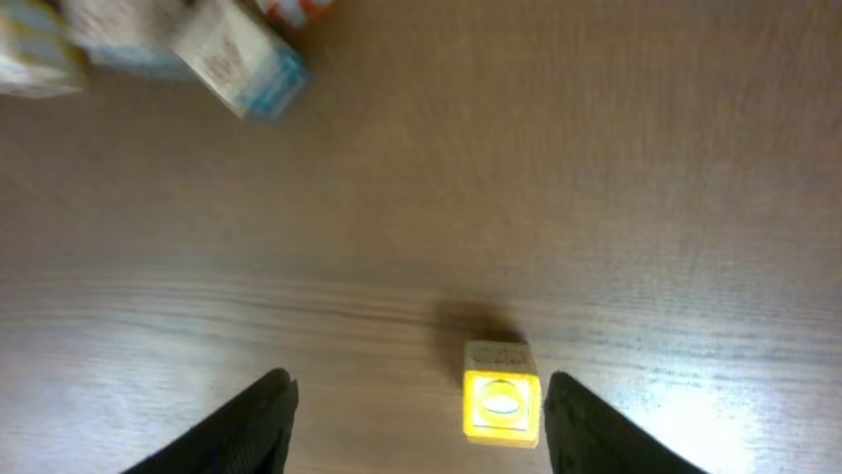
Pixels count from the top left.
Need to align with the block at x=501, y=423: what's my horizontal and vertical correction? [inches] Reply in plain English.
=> Translate 1.3 in right and 2.4 in down.
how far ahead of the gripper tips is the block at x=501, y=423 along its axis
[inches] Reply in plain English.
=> Close to 1.8 in.
